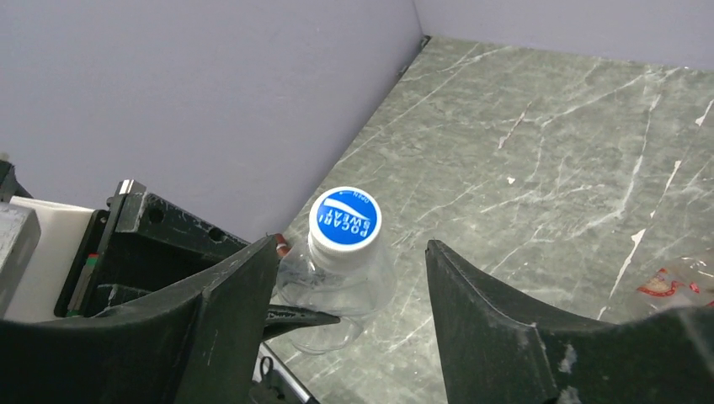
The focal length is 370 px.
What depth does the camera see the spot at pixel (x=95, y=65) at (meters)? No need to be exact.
about 0.44 meters

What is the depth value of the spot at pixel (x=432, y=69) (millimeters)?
about 759 millimeters

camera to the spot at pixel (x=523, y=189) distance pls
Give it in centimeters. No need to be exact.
about 55 centimeters

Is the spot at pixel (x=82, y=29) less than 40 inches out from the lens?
yes

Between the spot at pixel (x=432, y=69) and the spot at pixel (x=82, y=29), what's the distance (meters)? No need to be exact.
about 0.58 meters

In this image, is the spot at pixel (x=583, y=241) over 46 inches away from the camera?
no

